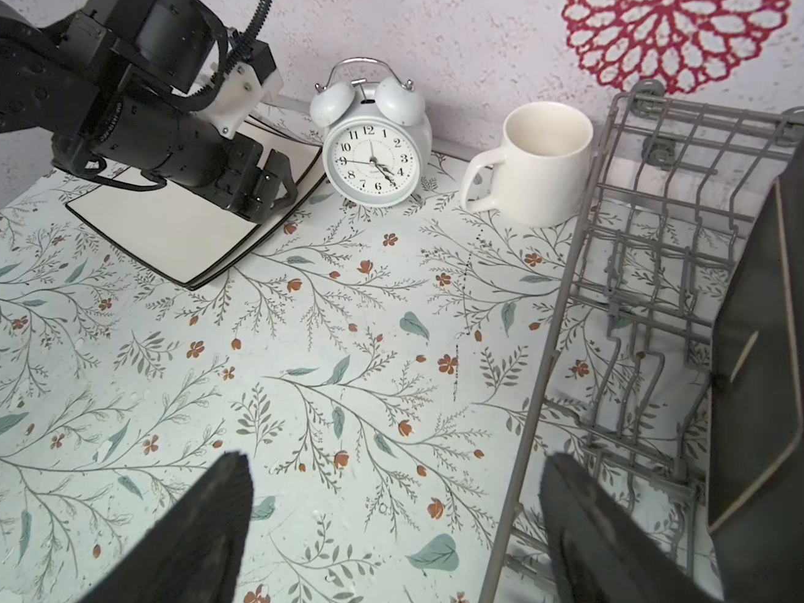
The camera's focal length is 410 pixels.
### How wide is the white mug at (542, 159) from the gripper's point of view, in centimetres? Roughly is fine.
approx. 10 cm

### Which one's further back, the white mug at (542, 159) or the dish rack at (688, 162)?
the dish rack

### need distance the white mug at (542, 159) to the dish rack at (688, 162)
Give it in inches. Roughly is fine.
approx. 7 in

